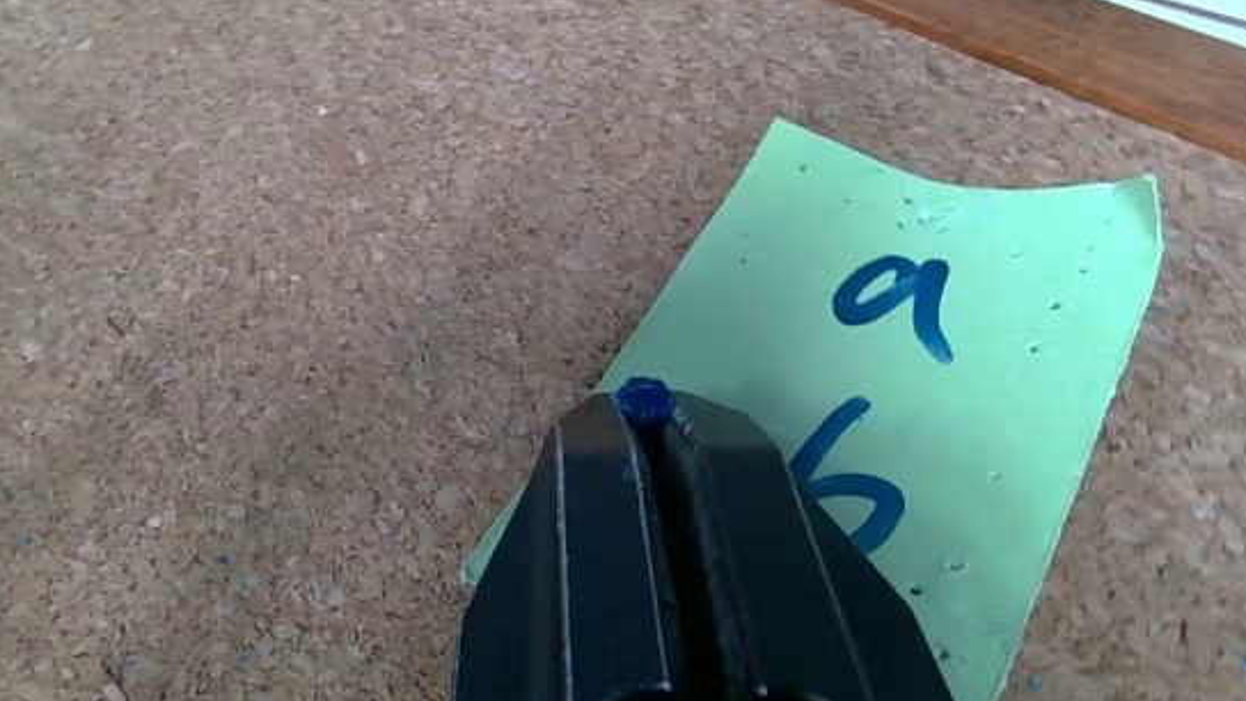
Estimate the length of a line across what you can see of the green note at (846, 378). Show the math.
Real span: about 5.1 cm
Opposite edges: (652, 305), (1083, 467)
Span in pixels = sqrt((1083 - 652)^2 + (467 - 305)^2) = 460 px
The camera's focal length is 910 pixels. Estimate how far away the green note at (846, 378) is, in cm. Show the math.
Depth = focal length * real span / span in pixels = 910 * 5.1 / 460 = 10.1 cm
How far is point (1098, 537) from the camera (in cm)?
9.4
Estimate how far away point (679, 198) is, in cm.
12.2
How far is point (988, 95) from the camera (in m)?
0.125
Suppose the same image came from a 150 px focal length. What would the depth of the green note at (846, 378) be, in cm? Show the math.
Depth = focal length * real span / span in pixels = 150 * 5.1 / 460 = 1.7 cm
